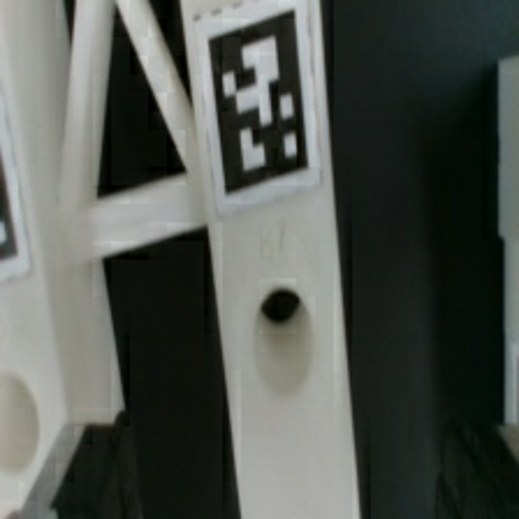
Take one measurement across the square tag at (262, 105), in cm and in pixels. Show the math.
Actual span ~ 2.5 cm
Opposite edges: (204, 108), (313, 103)
Apparent span = sqrt((313 - 204)**2 + (108 - 103)**2) = 109 px
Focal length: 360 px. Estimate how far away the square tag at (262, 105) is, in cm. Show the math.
Distance = focal length * actual span / apparent span = 360 * 2.5 / 109 = 8.3 cm
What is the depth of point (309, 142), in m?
0.084
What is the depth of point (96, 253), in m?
0.099
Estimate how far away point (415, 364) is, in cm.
12.2
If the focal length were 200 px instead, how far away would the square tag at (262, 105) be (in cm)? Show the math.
Distance = focal length * actual span / apparent span = 200 * 2.5 / 109 = 4.6 cm
